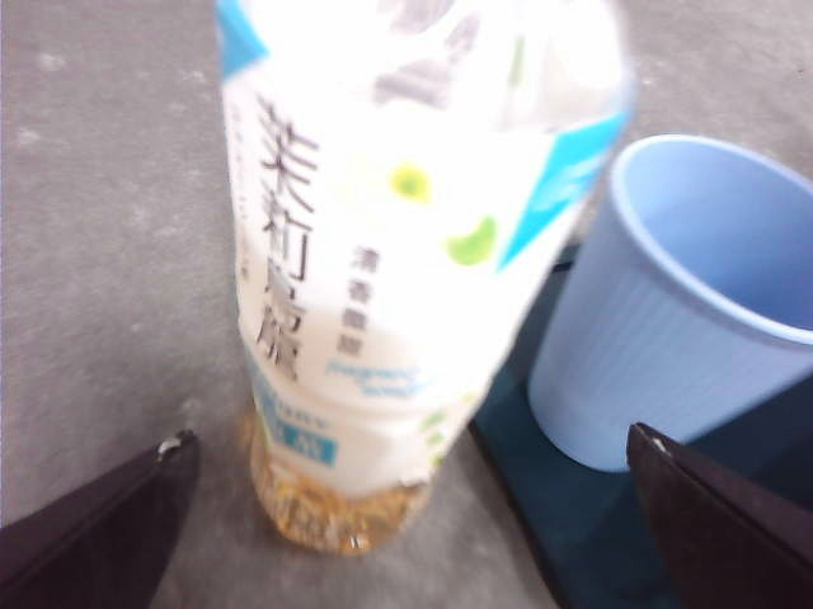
After a vertical flip (top swapped with bottom), which half of the image would the blue cup near (x=681, y=324) be in, left or right?
Answer: right
Which way would you flick the bottle near (x=422, y=142), left or right from the camera's view, to widen its gap to the blue cup near (x=681, y=324)?
Answer: left
